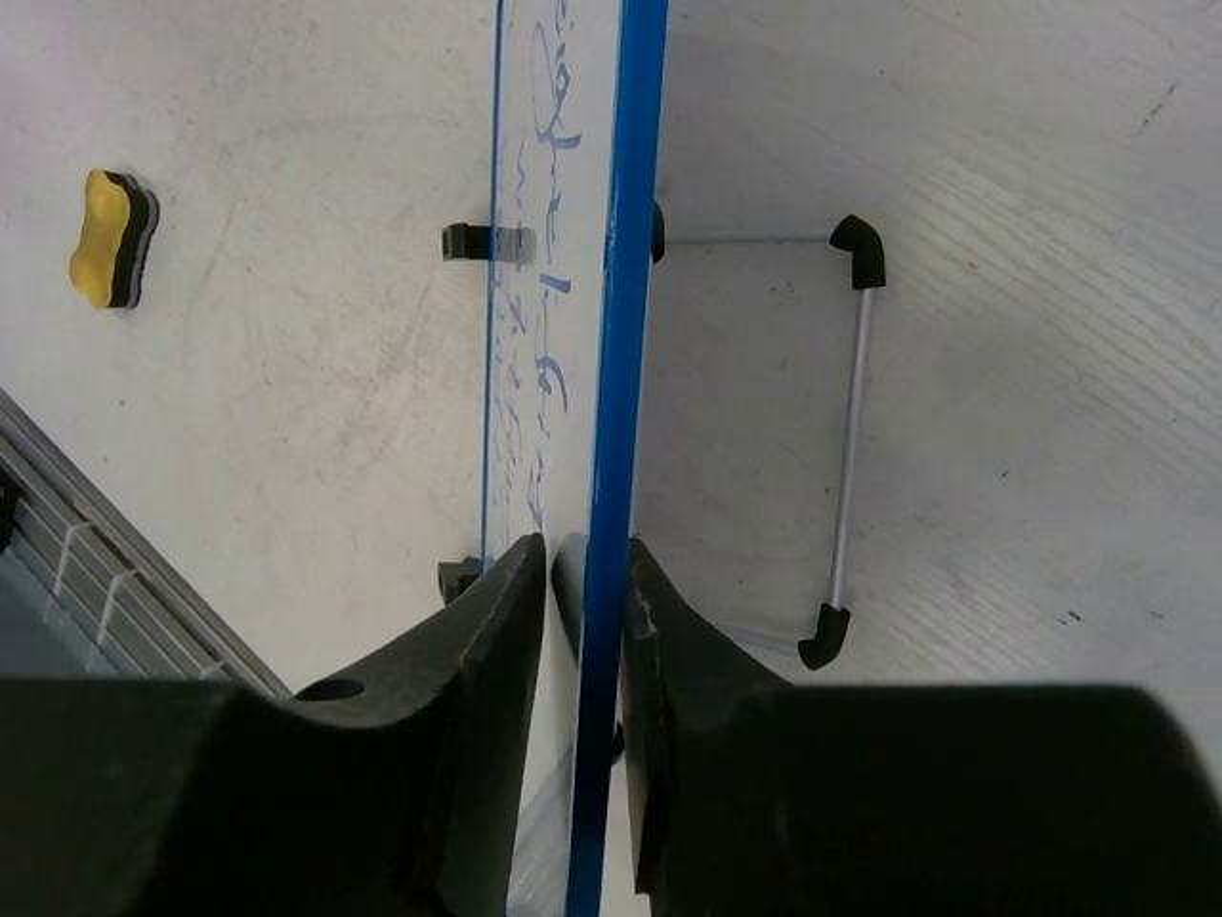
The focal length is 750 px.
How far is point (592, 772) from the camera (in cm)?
12.1
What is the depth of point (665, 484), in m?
0.302
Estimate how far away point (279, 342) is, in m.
0.385
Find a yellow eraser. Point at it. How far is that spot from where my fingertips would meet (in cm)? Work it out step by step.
Where the fingertips would meet: at (579, 553), depth ≈ 14.9 cm
Yellow eraser: at (121, 211), depth ≈ 39.5 cm
Forward = object depth − fingertip depth = 39.5 − 14.9 = 24.6 cm
Right of the fingertips ≈ -25.6 cm
Down from the fingertips ≈ -15.5 cm
Total distance = √(forward² + right² + down²) = √(24.6² + (-25.6)² + (-15.5)²) = 38.7 cm
